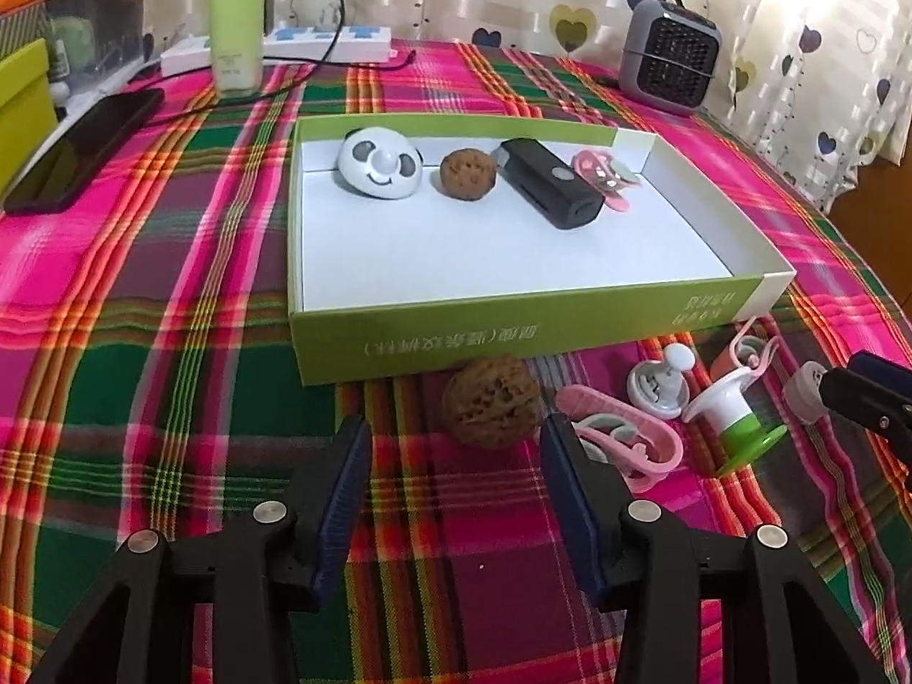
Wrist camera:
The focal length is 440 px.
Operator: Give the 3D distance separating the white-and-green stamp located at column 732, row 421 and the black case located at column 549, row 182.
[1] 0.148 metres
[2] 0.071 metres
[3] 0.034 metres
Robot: 1
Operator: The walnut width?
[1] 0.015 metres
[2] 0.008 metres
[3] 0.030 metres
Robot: 3
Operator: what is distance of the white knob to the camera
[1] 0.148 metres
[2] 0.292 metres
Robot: 1
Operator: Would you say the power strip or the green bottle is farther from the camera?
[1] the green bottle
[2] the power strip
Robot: 2
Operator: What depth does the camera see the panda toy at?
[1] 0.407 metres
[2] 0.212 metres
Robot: 2
